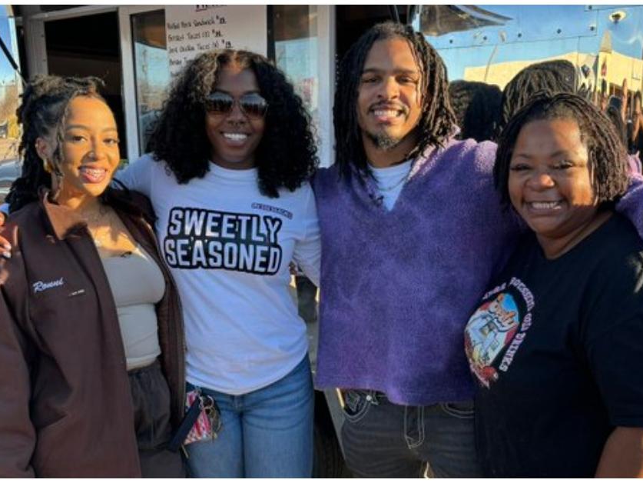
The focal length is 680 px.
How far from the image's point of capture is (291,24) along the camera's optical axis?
351cm

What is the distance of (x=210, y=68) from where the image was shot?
2.00m

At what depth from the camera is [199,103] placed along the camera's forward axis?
2038 millimetres

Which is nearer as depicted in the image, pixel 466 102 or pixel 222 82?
pixel 222 82

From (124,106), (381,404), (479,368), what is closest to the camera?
(479,368)

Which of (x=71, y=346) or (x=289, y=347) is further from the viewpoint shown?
(x=289, y=347)

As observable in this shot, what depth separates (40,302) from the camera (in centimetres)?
171

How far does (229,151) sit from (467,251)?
0.74m

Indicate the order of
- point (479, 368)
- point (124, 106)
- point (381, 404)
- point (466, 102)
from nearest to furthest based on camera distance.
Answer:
point (479, 368) < point (381, 404) < point (466, 102) < point (124, 106)

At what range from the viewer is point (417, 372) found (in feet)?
5.94

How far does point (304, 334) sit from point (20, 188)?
94 centimetres

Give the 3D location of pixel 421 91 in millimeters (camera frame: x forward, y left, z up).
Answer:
(1894, -276, 413)

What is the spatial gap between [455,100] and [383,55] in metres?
0.71

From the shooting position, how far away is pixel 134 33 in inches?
166

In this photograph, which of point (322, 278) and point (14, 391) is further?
point (322, 278)

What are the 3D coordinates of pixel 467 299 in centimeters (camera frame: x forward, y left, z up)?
(179, -38, -15)

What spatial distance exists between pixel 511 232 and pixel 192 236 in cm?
88

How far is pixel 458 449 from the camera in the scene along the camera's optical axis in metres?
1.83

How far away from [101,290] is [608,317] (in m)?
1.20

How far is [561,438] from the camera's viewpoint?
145 cm

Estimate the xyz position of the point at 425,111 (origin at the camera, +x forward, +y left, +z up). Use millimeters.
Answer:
(1911, -292, 363)

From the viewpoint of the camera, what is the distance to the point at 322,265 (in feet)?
6.61

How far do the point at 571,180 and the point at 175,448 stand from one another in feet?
4.31
